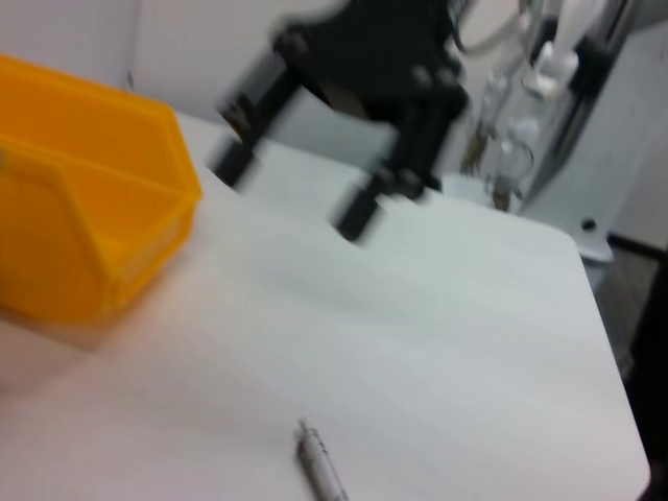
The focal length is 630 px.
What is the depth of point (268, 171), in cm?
71.2
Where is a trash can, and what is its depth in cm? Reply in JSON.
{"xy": [85, 230], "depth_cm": 35.7}
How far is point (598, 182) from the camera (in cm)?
196.4
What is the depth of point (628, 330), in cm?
221.9
